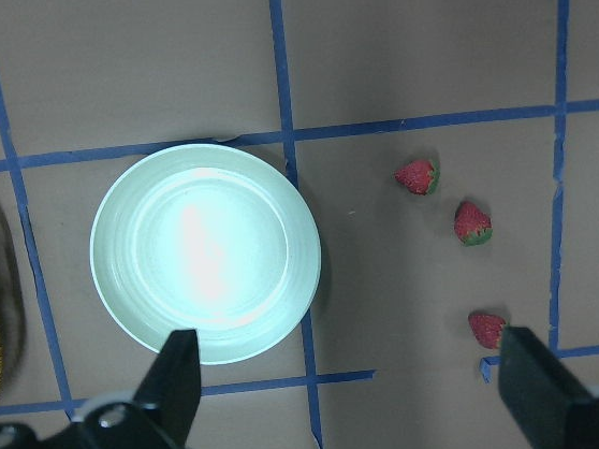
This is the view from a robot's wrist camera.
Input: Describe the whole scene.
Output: A camera looks down on a grey surface divided up by lines of blue tape. A pale round plate sits on the left and a few strawberries lie scattered on the right. The dark fingers of a gripper reach in from the bottom corners.
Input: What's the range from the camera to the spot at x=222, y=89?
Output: roughly 16.8 inches
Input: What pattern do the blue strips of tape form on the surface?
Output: Grid
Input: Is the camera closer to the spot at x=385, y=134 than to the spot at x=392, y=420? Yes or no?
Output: yes
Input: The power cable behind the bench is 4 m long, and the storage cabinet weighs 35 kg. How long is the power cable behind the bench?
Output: 4 m
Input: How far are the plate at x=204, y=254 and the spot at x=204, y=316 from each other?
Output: roughly 2.4 inches
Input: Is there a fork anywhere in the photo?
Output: No, there isn't.
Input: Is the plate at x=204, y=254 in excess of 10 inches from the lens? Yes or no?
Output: yes
